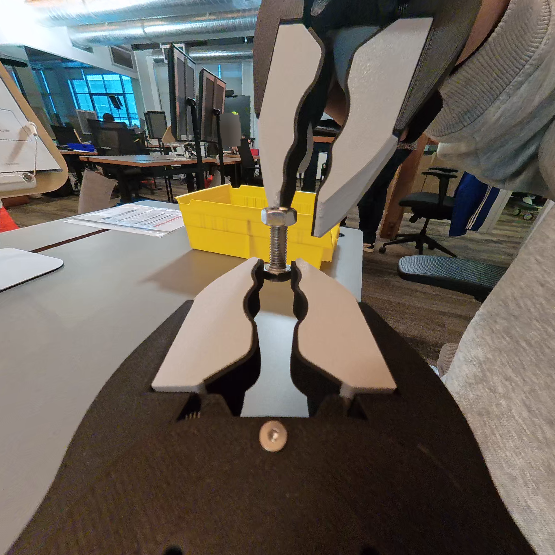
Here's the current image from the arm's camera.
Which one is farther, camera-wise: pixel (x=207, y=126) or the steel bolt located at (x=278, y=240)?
pixel (x=207, y=126)
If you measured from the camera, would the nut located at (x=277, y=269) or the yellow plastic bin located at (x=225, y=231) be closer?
nut
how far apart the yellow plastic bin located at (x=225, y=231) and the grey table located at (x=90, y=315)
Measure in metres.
0.235
